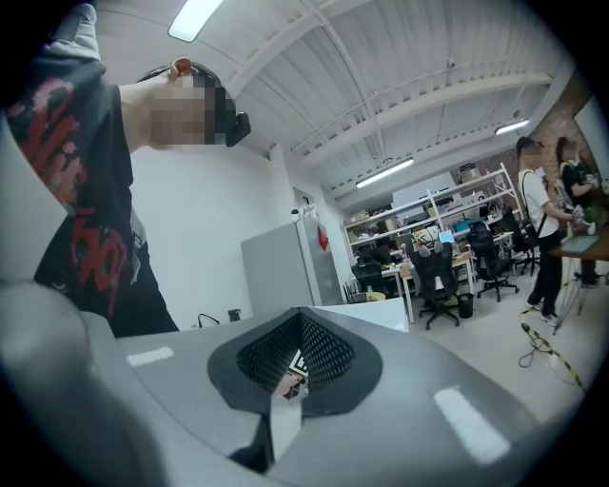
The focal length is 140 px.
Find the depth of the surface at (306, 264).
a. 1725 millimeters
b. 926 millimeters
b
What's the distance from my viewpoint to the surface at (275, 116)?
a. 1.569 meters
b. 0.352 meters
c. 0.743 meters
a
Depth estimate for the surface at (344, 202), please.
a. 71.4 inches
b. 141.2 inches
b
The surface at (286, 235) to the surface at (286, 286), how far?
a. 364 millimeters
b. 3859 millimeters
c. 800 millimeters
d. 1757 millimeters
a
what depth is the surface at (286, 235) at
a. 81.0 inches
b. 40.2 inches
b
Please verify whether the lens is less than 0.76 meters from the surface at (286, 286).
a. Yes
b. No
b
